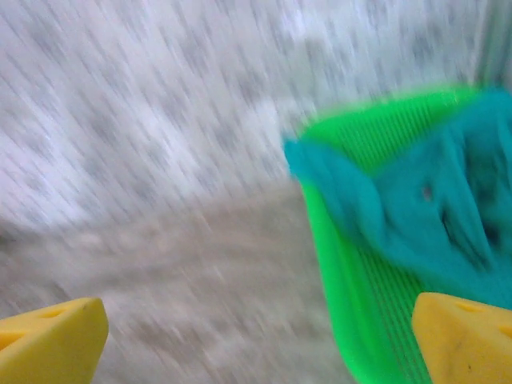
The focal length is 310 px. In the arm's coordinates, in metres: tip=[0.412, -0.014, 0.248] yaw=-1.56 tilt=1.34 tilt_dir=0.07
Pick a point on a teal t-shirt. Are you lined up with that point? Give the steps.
Teal t-shirt: at (416, 201)
Going straight down, the gripper lands: below the picture
Error right in the picture: about 0.138 m
Error up in the picture: about 0.218 m
Picture right, in the arm's axes = (cos(yaw), sin(yaw)) = (cos(-1.56), sin(-1.56)) = (0.011, -1.000)
Picture up, in the arm's axes = (-sin(yaw), cos(yaw)) = (1.000, 0.011)
Move = error right * picture right + error up * picture up = 0.138 * (0.011, -1.000) + 0.218 * (1.000, 0.011) = (0.220, -0.136) m
Target = tip + move = (0.412, -0.014) + (0.220, -0.136) = (0.632, -0.150) m
Distance to move = sqrt(0.220^2 + (-0.136)^2) = 0.259 m
Lined up (within 0.02 m)? 0.259 >= 0.02, so no
